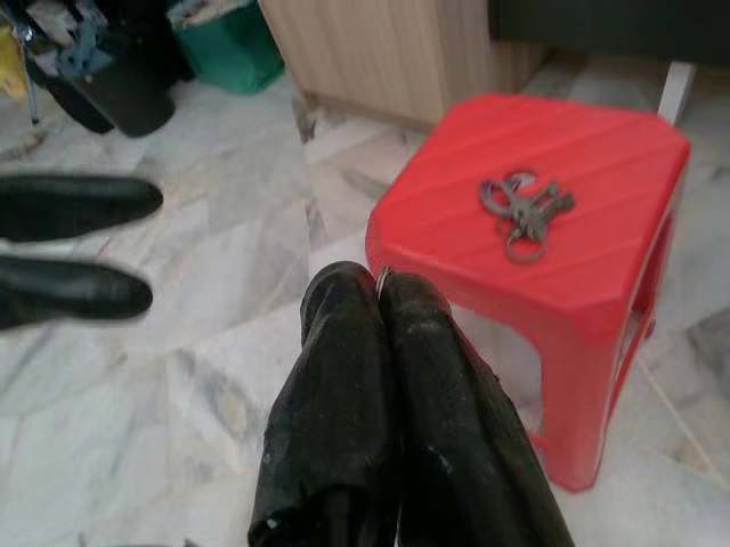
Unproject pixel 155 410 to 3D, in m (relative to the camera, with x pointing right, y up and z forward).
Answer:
(-0.446, -0.291, 0.953)

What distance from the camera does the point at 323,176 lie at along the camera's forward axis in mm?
1202

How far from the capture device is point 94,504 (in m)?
0.876

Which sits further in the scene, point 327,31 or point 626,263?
point 327,31

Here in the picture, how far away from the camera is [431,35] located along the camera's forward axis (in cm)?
87.5

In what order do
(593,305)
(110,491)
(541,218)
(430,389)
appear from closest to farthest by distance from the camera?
1. (430,389)
2. (593,305)
3. (541,218)
4. (110,491)

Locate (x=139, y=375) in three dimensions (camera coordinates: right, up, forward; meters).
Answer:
(-0.514, -0.232, 1.019)

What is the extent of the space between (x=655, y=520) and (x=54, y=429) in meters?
1.164

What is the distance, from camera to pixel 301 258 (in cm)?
106.1

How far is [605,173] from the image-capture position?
431 millimetres

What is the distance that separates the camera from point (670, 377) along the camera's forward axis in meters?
0.724

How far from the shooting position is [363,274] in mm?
94

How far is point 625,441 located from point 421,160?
0.538m

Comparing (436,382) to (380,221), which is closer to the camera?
(436,382)

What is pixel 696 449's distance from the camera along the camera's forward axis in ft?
2.160

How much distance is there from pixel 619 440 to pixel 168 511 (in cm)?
78.5

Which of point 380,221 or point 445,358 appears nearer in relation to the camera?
point 445,358

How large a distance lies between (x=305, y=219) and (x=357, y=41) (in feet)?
1.415

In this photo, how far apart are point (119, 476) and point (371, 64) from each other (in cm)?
103.8

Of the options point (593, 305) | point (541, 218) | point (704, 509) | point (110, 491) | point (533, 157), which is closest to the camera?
point (593, 305)

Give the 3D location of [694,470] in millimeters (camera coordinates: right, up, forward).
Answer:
(468, -281, 646)

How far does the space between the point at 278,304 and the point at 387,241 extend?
1.949 feet

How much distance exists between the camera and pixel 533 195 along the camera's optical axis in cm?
42.5
